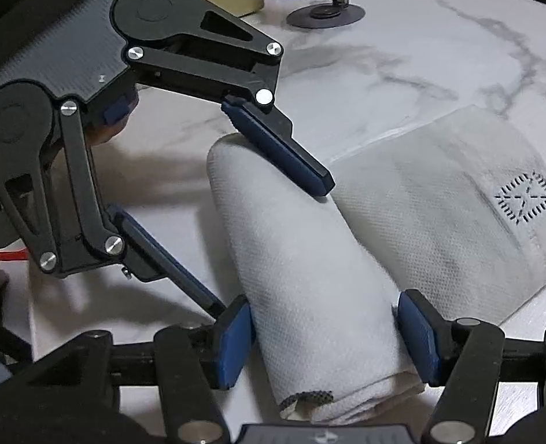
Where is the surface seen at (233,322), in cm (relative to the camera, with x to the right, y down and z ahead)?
(-1.1, 2.8, 11.9)

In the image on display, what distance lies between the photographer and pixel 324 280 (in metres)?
0.138

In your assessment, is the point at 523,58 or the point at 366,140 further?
the point at 523,58

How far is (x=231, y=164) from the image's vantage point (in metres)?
0.189

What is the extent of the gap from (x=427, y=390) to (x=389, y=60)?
0.285m

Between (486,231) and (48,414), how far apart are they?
15.5cm

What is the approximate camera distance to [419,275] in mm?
158

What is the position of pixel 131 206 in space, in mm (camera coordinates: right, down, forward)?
(-89, -9, 258)

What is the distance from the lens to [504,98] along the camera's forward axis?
27.2cm

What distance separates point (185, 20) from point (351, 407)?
0.178 metres

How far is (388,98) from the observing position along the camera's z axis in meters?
0.293

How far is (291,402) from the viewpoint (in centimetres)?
12.3

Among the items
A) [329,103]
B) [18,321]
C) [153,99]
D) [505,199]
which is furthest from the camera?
[18,321]

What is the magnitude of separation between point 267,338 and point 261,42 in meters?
0.134

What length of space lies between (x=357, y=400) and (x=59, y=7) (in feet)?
0.685

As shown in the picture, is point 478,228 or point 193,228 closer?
point 478,228

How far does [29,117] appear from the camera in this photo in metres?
0.163

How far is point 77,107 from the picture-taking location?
170mm

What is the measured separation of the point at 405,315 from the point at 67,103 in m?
0.160

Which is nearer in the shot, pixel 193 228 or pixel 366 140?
pixel 193 228

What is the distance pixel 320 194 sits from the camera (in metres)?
0.181

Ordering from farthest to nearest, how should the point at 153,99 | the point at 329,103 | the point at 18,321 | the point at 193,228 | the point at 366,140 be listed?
the point at 18,321
the point at 153,99
the point at 329,103
the point at 366,140
the point at 193,228

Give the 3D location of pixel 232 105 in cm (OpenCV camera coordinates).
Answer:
(-1.8, -5.1, 18.4)
